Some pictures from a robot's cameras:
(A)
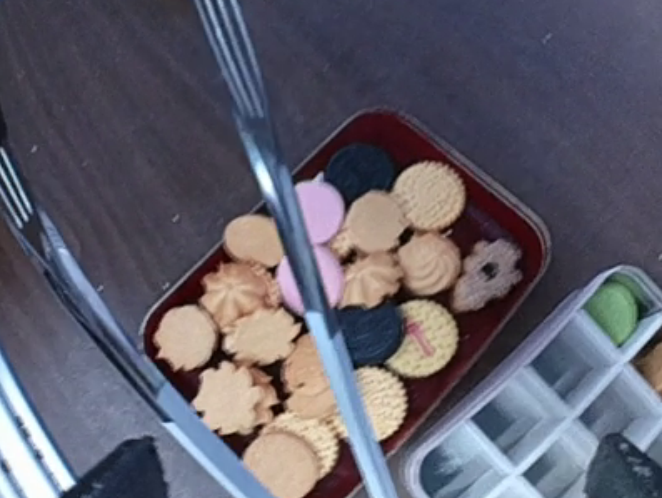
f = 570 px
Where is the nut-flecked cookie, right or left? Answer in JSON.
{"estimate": "left"}
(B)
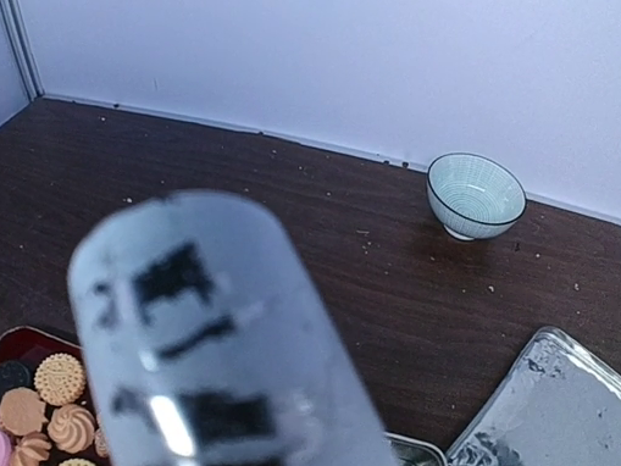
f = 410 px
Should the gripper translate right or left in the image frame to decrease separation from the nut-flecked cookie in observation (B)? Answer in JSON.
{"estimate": "left"}
